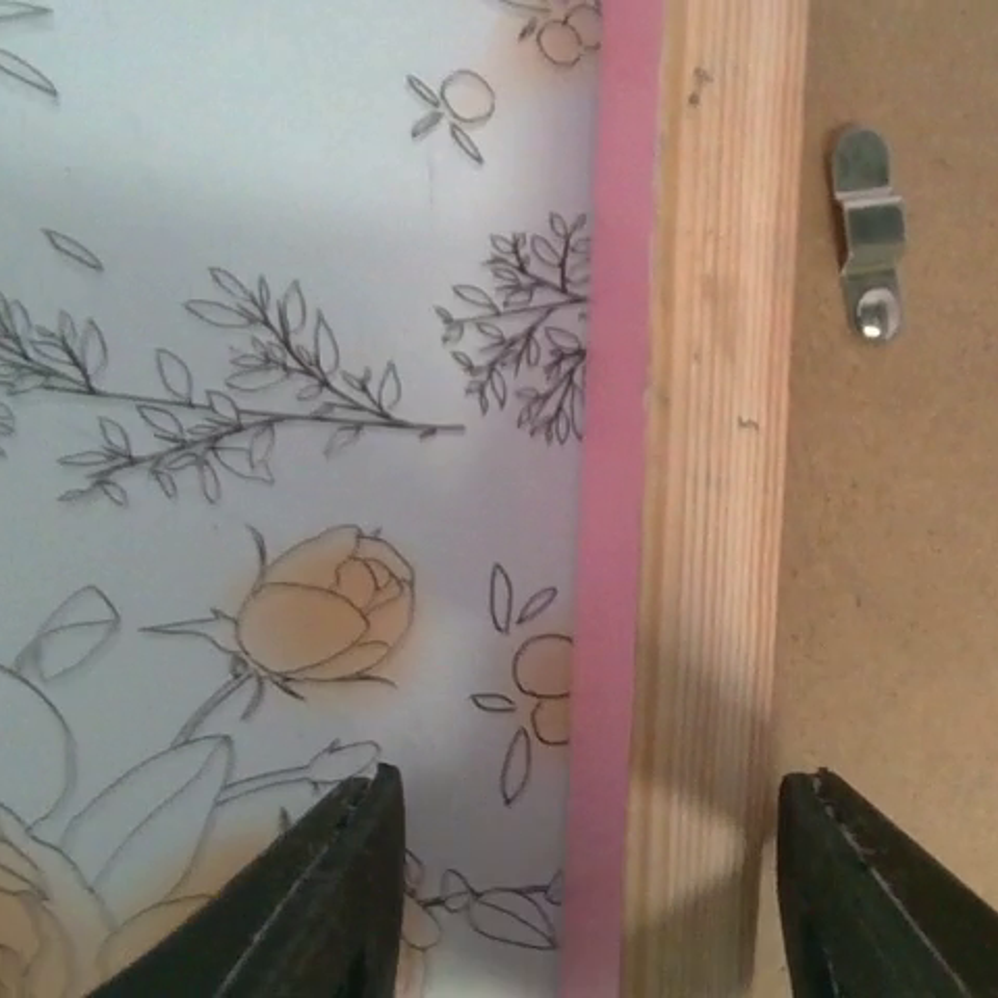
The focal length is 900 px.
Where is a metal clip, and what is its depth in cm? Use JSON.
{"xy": [872, 213], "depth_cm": 10.1}
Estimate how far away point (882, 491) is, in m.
0.106
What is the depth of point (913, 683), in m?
0.108
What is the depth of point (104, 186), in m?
0.088
